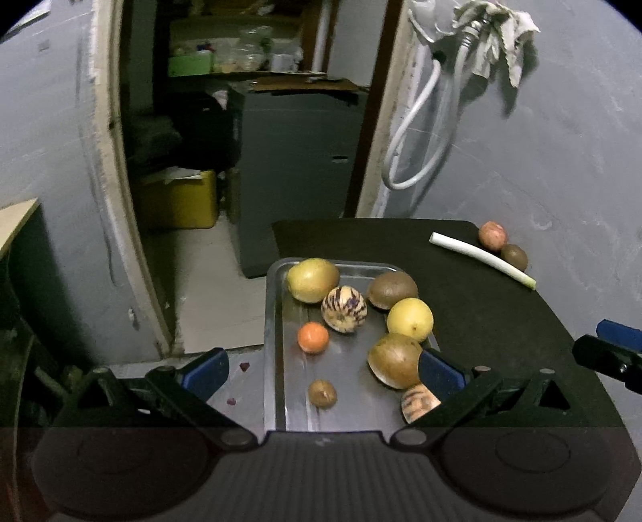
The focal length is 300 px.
Depth estimate for the surface at (119, 91), please.
[a] 478 millimeters
[b] 755 millimeters
[c] 192 millimeters
[d] 303 millimeters
-> a
Depth estimate for the surface at (313, 172), please.
[a] 1692 millimeters
[b] 1177 millimeters
-> b
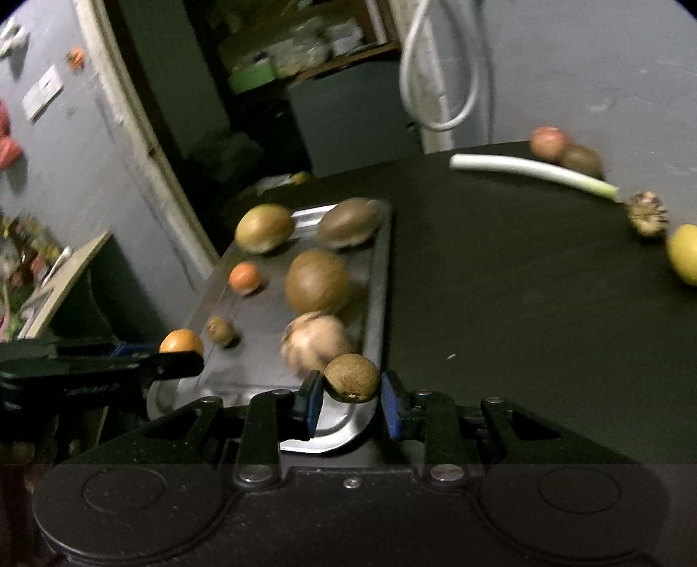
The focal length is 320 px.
Depth estimate for the surface at (143, 115), please.
[a] 636 millimeters
[b] 1351 millimeters
[c] 300 millimeters
-> a
Depth estimate for the surface at (562, 236), please.
[a] 149 millimeters
[b] 77 millimeters
[c] 288 millimeters
-> c
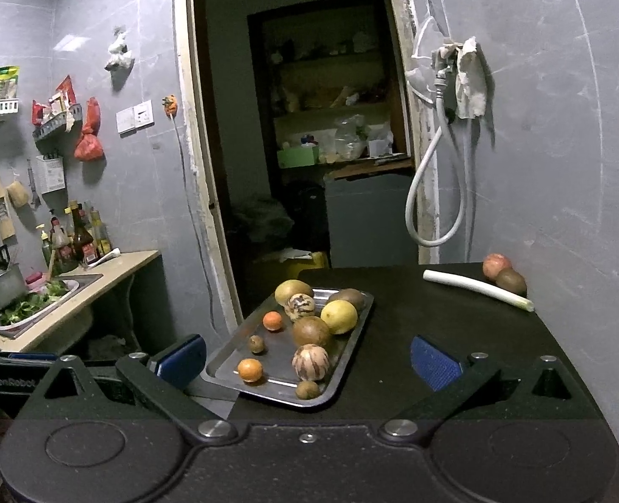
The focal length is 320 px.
Depth estimate for the surface at (395, 450), please.
[a] 29 millimeters
[b] 47 millimeters
[c] 77 millimeters
-> b
Depth estimate for the surface at (93, 187), please.
[a] 2103 millimeters
[b] 580 millimeters
[c] 4006 millimeters
[d] 1104 millimeters
-> d
